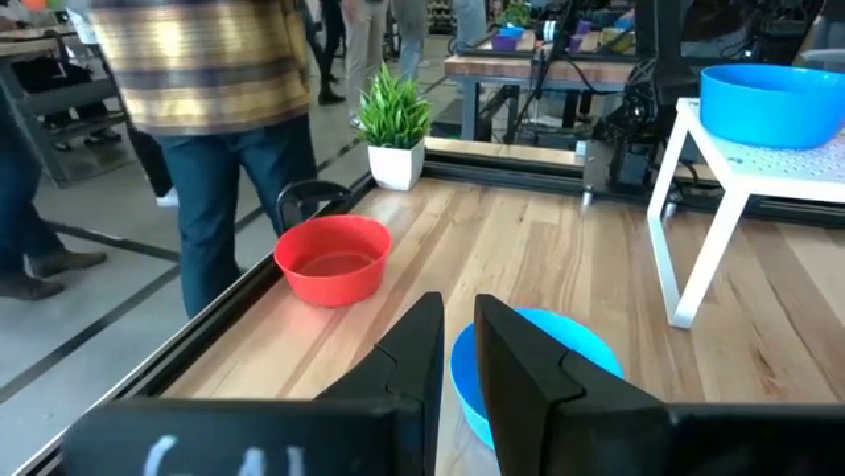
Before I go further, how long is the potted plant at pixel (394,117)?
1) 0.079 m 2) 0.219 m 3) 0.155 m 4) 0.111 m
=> 3
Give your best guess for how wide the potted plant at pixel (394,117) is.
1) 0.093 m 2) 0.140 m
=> 1
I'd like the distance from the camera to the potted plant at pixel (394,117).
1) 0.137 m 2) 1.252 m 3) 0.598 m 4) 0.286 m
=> 3
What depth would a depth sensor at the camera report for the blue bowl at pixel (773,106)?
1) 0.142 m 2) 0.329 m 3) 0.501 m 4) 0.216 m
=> 2
